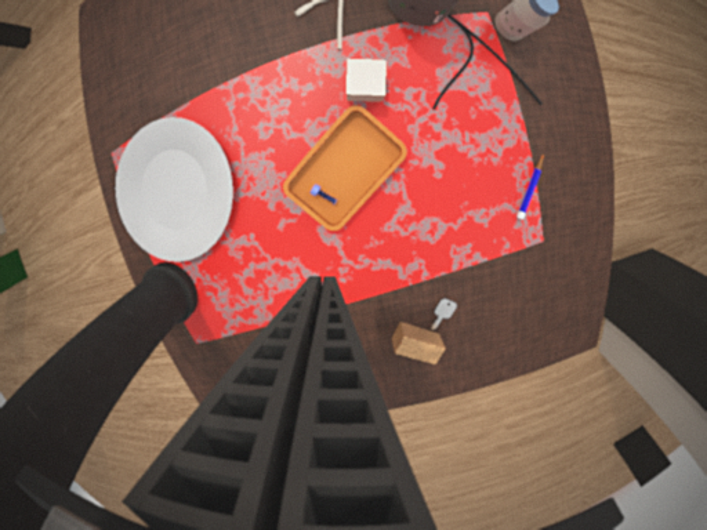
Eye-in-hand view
**Find the distance between the box at (x=417, y=342) and the camera.**
37.1 cm

**Need depth of the bolt at (x=319, y=192) from the camera.**
32.9 cm

**farther from camera: the plate at (x=174, y=189) or the cube at (x=365, y=80)?**
the plate

**How far from the camera would you say the key at (x=443, y=311) is?**
39.4 cm

**From where this photo was taken, how far away is the spot at pixel (x=383, y=151)?**
32.2 cm

**depth of the tray at (x=345, y=167)**
32.9 cm

**I'm wondering how far the key at (x=443, y=311) is from the spot at pixel (x=383, y=151).**
21.9 cm

**Taking 40 cm as the threshold, is the spot at pixel (x=76, y=171) beyond it from the camera?**
yes

